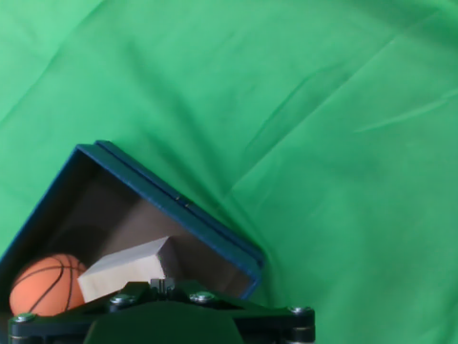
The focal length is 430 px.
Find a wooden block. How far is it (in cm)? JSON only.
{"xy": [142, 263], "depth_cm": 28.5}
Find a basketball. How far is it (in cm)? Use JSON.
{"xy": [45, 294], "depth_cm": 29.8}
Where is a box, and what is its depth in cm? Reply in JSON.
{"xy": [108, 209], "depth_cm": 35.0}
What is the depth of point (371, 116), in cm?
32.3
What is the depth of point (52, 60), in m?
0.355
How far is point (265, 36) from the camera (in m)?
0.331
